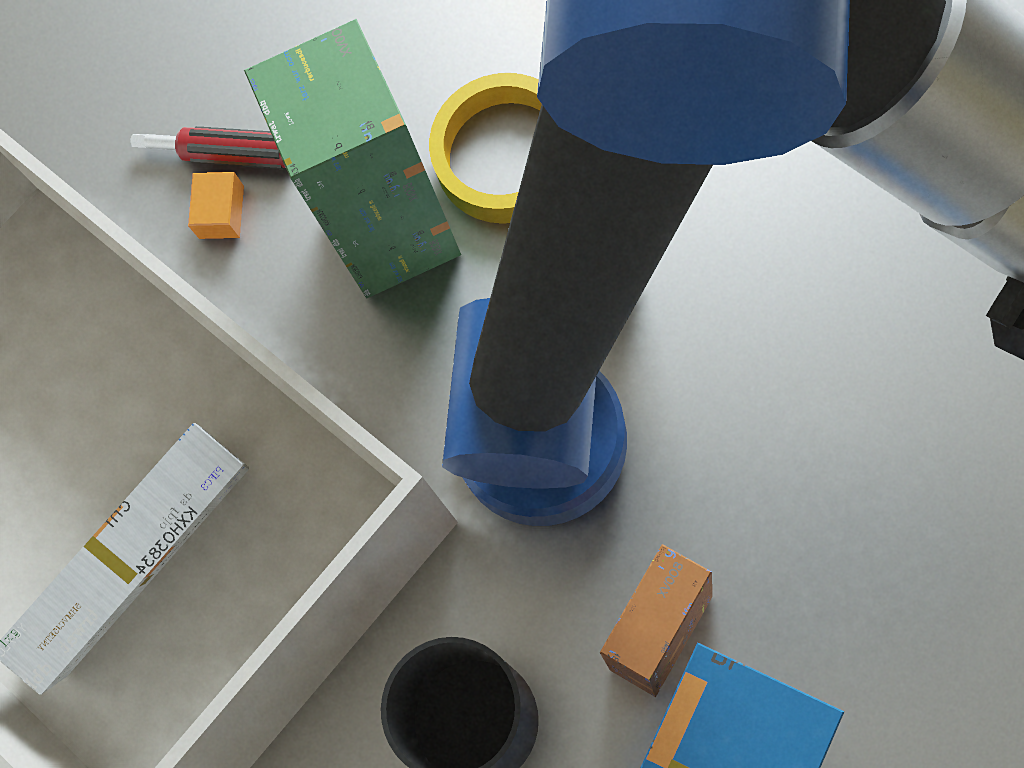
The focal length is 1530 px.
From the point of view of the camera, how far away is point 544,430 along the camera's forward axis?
0.795 metres

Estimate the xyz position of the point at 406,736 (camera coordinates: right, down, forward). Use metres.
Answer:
(-0.059, 0.198, 0.861)

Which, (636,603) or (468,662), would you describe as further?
(468,662)

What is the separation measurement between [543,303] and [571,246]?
0.066 metres

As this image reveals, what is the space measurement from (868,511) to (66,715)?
0.495 m

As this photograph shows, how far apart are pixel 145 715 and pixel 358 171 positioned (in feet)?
1.160

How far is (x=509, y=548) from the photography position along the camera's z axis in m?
0.924

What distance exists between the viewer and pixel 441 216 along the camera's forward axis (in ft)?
3.021

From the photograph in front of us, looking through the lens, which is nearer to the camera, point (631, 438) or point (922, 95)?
point (922, 95)

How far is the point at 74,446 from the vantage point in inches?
38.41

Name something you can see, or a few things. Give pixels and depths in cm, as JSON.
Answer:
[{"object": "box", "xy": [658, 620], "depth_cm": 81.4}]

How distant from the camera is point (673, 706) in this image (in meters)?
0.679

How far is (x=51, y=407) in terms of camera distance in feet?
3.233

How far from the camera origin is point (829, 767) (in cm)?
86.5

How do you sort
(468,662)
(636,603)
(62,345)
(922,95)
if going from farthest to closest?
(62,345) → (468,662) → (636,603) → (922,95)

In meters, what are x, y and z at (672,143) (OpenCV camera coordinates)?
(0.044, -0.066, 0.424)

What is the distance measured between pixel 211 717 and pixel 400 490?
153mm

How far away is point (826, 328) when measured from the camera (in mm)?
939
